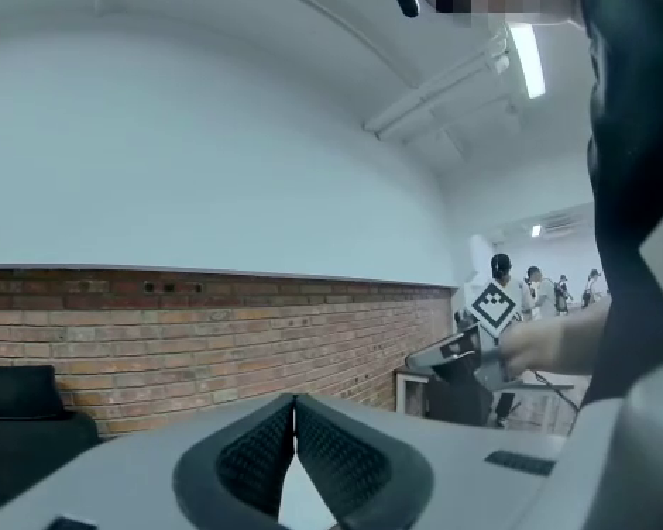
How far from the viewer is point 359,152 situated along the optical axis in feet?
5.308

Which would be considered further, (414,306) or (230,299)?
(414,306)

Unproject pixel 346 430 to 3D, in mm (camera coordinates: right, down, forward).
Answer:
(8, 62, 67)

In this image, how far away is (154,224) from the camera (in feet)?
1.866

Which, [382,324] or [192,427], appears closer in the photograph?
[192,427]

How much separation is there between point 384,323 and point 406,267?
0.488 m

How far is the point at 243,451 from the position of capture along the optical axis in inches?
2.17

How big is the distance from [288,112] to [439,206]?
239.1 centimetres

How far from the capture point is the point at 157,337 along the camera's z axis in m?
0.593

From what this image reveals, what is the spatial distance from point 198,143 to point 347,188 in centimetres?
91.3

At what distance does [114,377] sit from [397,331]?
1.825 meters

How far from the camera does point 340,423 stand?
7.2cm

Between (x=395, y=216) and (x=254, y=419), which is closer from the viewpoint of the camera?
(x=254, y=419)

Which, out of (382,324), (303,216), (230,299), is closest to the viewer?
(230,299)

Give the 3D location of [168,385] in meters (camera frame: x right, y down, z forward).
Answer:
(-0.599, 0.451, 0.570)

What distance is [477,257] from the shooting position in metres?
2.834

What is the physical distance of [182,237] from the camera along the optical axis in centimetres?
63.2

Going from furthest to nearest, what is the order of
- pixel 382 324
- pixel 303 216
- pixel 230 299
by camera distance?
pixel 382 324, pixel 303 216, pixel 230 299

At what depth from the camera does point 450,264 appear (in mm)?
2682

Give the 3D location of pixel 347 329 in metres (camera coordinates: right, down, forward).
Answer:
(0.109, 0.399, 1.308)

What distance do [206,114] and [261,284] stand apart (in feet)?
2.817

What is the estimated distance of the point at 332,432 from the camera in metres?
0.072

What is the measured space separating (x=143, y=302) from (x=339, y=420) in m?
0.865
